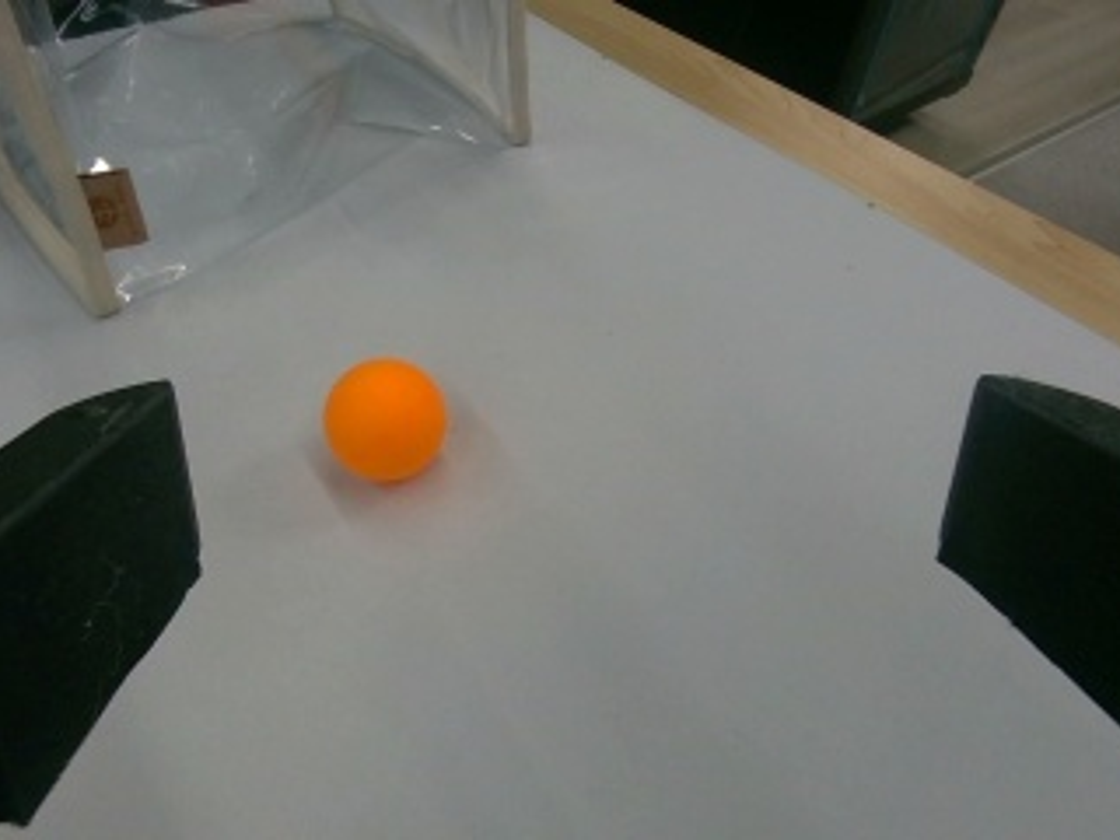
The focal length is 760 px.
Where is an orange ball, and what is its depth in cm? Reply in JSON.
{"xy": [383, 407], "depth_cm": 23.8}
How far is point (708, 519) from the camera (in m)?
0.254
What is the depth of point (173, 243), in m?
0.344
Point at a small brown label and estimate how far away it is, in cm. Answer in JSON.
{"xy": [110, 194], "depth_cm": 28.4}
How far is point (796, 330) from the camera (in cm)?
31.5
